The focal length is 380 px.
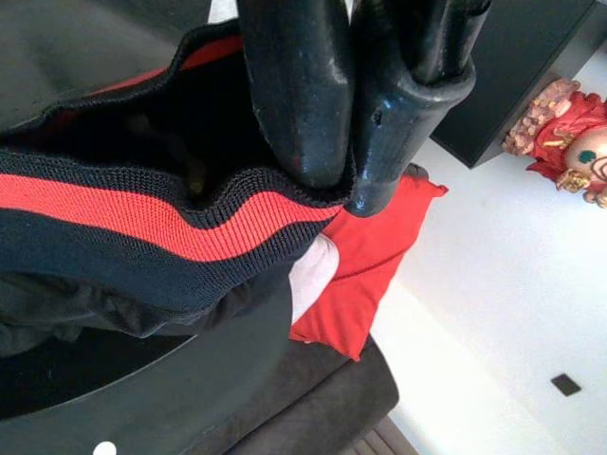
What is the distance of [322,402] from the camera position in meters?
0.983

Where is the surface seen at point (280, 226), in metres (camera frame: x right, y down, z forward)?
(-0.005, -0.001, 0.076)

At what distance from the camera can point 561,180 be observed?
98.2 cm

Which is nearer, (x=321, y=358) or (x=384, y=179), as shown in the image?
(x=384, y=179)

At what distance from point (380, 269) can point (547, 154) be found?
56.3 cm

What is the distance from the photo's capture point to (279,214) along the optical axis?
0.073 meters

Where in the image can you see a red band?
[115, 222]

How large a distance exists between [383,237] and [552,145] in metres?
0.540

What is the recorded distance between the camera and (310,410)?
95.7 cm

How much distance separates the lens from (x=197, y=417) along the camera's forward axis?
36.3 centimetres

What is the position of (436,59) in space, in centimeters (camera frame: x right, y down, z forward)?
(2.0, -2.7, 5.9)

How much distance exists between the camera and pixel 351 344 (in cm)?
84.7

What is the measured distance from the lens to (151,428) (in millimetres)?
333

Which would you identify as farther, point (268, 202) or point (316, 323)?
point (316, 323)

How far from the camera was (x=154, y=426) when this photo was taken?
334 mm

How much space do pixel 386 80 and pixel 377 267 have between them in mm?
774

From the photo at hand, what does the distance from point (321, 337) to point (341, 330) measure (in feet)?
0.178

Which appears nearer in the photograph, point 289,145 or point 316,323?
point 289,145
